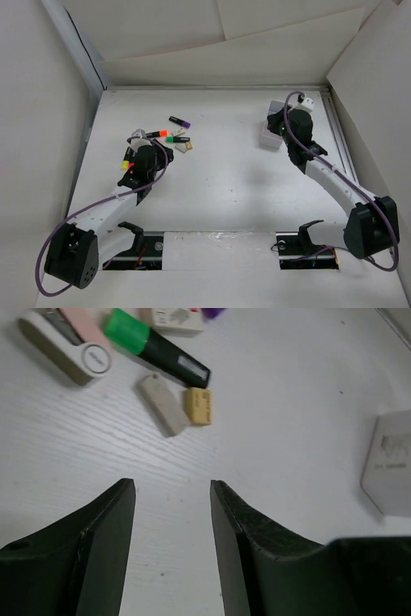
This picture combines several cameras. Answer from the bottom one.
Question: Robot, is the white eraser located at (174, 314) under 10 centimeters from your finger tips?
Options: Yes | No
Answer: No

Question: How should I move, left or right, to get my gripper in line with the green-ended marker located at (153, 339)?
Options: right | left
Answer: left

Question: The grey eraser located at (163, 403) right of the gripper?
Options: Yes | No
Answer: No

